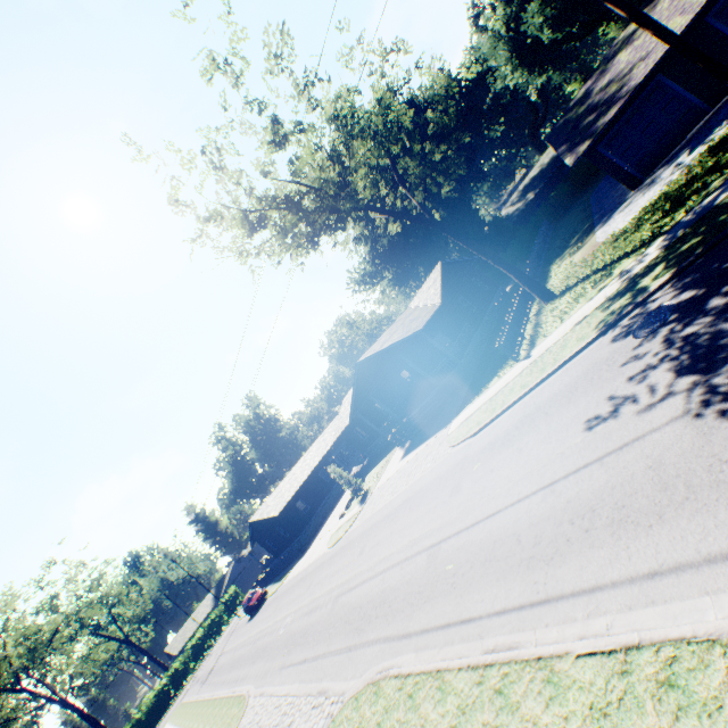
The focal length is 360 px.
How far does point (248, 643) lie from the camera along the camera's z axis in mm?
29125

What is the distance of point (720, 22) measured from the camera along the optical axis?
1555 cm

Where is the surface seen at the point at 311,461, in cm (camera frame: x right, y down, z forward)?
(-697, 1281, 4794)

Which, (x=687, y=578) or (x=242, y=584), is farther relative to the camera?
(x=242, y=584)

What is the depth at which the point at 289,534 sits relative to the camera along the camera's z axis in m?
42.0

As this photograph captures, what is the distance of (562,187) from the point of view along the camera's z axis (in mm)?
38219

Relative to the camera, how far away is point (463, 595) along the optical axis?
8266 mm

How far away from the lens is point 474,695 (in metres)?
5.94

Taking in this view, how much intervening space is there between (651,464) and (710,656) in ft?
10.00

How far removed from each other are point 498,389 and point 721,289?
29.8 ft

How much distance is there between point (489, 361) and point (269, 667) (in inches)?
800

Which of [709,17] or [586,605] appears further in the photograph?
[709,17]

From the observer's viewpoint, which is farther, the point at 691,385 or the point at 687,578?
the point at 691,385

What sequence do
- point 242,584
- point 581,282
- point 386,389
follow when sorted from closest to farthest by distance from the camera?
1. point 581,282
2. point 386,389
3. point 242,584

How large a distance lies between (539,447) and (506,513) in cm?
203

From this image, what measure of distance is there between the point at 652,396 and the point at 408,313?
24811 mm

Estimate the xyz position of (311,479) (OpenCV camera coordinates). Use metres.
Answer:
(-6.58, 14.35, 45.25)

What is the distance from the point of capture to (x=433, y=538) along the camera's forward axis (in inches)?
461

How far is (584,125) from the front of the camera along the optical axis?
1964 cm

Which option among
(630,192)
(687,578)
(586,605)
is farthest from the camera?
(630,192)

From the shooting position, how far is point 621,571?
5.30 metres

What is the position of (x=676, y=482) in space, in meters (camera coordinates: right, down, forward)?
(4.71, 1.79, 5.49)

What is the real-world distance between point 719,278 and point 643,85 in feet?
52.1
